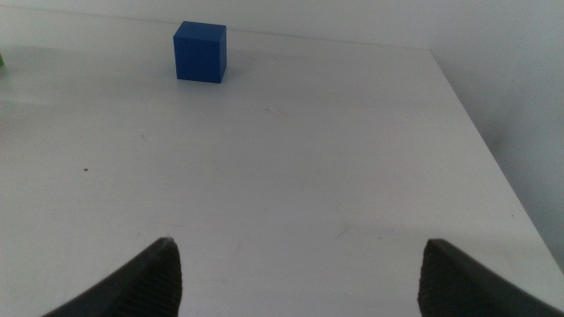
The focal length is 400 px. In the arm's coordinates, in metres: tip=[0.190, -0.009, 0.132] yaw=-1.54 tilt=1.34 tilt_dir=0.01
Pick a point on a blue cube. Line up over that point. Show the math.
Blue cube: pixel (199, 52)
Spot straight below the gripper: below the picture
Error right in the picture ≈ -0.095 m
Error up in the picture ≈ 0.358 m
Picture right, in the arm's axes = (cos(yaw), sin(yaw)) = (cos(-1.54), sin(-1.54)) = (0.031, -1.000)
Picture up, in the arm's axes = (-sin(yaw), cos(yaw)) = (1.000, 0.031)
Move = error right × picture right + error up × picture up = -0.095 × (0.031, -1.000) + 0.358 × (1.000, 0.031) = (0.355, 0.106) m
Goal = tip + move = (0.190, -0.009) + (0.355, 0.106) = (0.545, 0.097) m
Distance to move = √(0.355² + 0.106²) = 0.370 m
Lined up already (within 0.02 m)? 0.370 ≥ 0.02, so no
